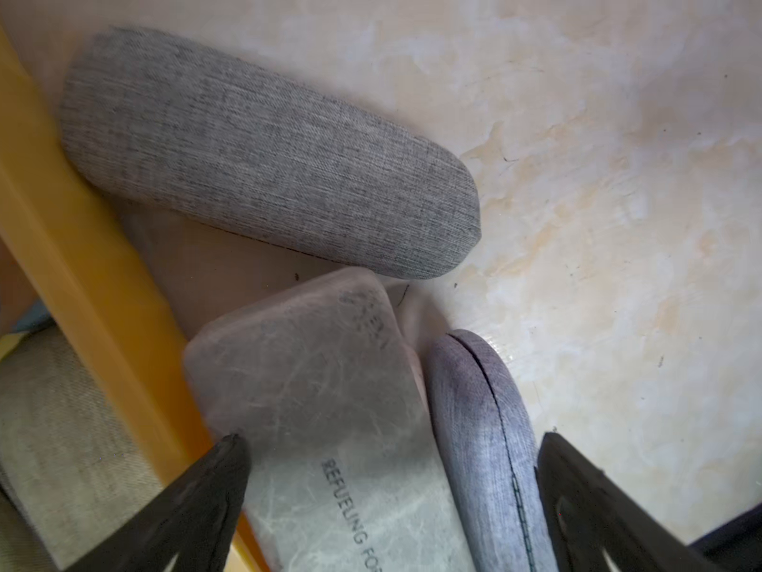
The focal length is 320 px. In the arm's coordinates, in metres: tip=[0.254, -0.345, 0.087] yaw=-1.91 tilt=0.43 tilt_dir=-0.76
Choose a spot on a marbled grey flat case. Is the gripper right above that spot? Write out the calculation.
Marbled grey flat case: at (321, 406)
Going straight down, the gripper lands at: (378, 434)
Error right in the picture ≈ -0.018 m
Error up in the picture ≈ 0.012 m
Picture right, in the arm's axes = (cos(yaw), sin(yaw)) = (cos(-1.91), sin(-1.91)) = (-0.333, -0.943)
Picture up, in the arm's axes = (-sin(yaw), cos(yaw)) = (0.943, -0.333)
Move = error right × picture right + error up × picture up = -0.018 × (-0.333, -0.943) + 0.012 × (0.943, -0.333) = (0.017, 0.013) m
Target = tip + move = (0.254, -0.345) + (0.017, 0.013) = (0.271, -0.332) m
Length of the move = √(0.017² + 0.013²) = 0.021 m
Lined up (within 0.02 m)? 0.021 ≥ 0.02, so no
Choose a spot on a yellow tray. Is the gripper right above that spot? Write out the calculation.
Yellow tray: at (48, 197)
Going straight down, the gripper lands at: (378, 434)
Error right in the picture ≈ -0.092 m
Error up in the picture ≈ 0.071 m
Picture right, in the arm's axes = (cos(yaw), sin(yaw)) = (cos(-1.91), sin(-1.91)) = (-0.333, -0.943)
Picture up, in the arm's axes = (-sin(yaw), cos(yaw)) = (0.943, -0.333)
Move = error right × picture right + error up × picture up = -0.092 × (-0.333, -0.943) + 0.071 × (0.943, -0.333) = (0.098, 0.063) m
Target = tip + move = (0.254, -0.345) + (0.098, 0.063) = (0.352, -0.282) m
Length of the move = √(0.098² + 0.063²) = 0.117 m
Lined up (within 0.02 m)? 0.117 ≥ 0.02, so no
